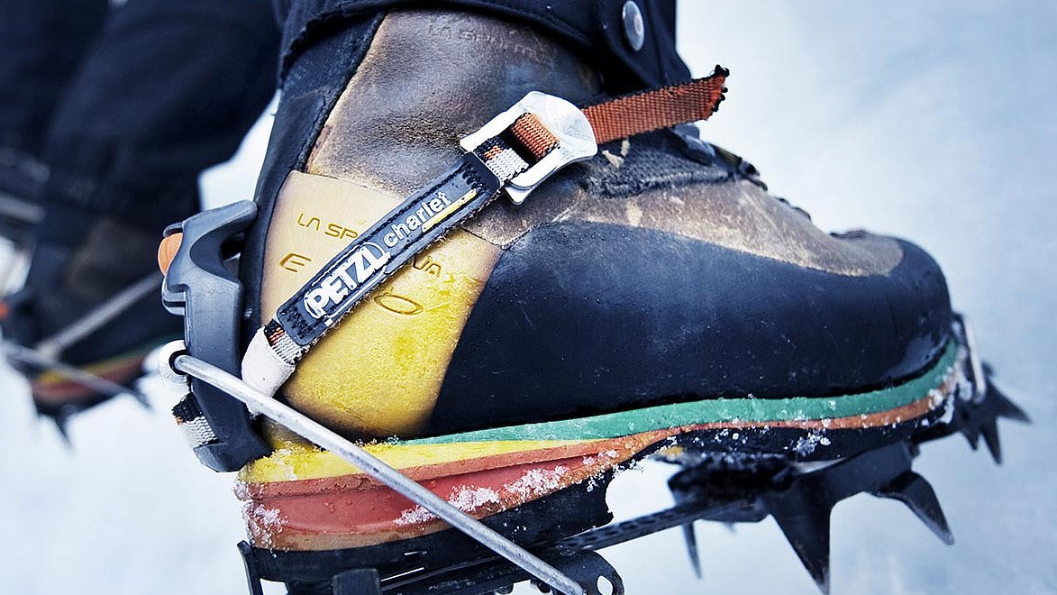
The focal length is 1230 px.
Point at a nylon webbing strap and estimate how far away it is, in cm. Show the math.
Position in the image: (460, 197)
Edge pixels: (243, 363), (717, 66)
Size in pixels = √((717 - 243)² + (363 - 66)²) = 559 px
Real size ≈ 20.5 cm
Distance from the camera = focal length · real size / size in pixels = 1230 · 20.5 / 559 = 45.1 cm
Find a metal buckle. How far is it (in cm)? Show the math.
Position in the image: (554, 123)
Edge pixels: (464, 149), (592, 125)
Size in pixels = √((592 - 464)² + (149 - 125)²) = 130 px
Real size ≈ 4.9 cm
Distance from the camera = focal length · real size / size in pixels = 1230 · 4.9 / 130 = 46.4 cm
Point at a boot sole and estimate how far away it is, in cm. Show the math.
Position in the image: (563, 464)
Edge pixels: (246, 516), (962, 376)
Size in pixels = √((962 - 246)² + (516 - 376)²) = 730 px
Real size ≈ 27.8 cm
Distance from the camera = focal length · real size / size in pixels = 1230 · 27.8 / 730 = 46.8 cm
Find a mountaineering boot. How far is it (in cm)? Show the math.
Position in the image: (73, 297)
Edge pixels: (61, 431), (103, 216)
Size in pixels = √((103 - 61)² + (431 - 216)²) = 219 px
Real size ≈ 18.9 cm
Distance from the camera = focal length · real size / size in pixels = 1230 · 18.9 / 219 = 106.2 cm
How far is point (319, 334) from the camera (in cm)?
44.3
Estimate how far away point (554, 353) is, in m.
0.467
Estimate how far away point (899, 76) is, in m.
0.869
